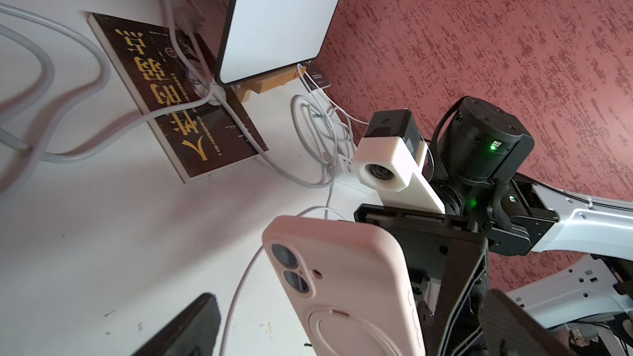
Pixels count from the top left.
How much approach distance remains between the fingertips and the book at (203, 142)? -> About 245 millimeters along the axis.
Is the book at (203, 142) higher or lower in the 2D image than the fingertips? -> In the 2D image, the book at (203, 142) appears higher than the fingertips.
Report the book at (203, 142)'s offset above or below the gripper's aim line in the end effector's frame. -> Go 57 millimeters down.
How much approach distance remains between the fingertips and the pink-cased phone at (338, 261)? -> About 25 millimeters along the axis.
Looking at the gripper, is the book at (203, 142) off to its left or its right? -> It's left for the book at (203, 142).
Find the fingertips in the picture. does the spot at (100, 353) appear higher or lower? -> In the picture, the spot at (100, 353) appears lower than the fingertips.
